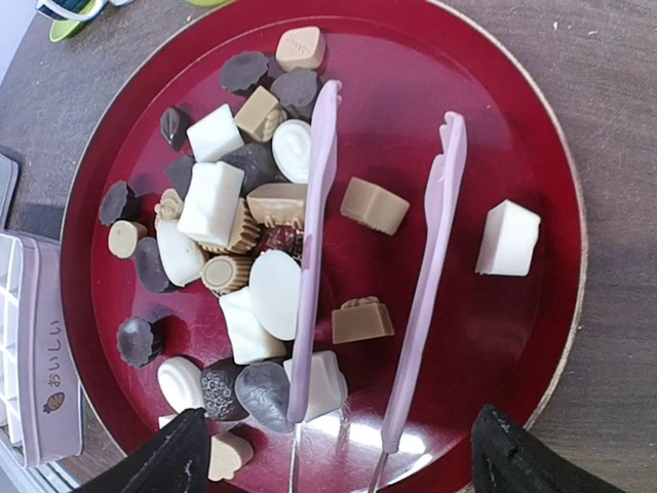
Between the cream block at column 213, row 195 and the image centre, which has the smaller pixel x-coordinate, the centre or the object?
The object.
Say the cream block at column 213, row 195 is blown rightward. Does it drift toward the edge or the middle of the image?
The middle.
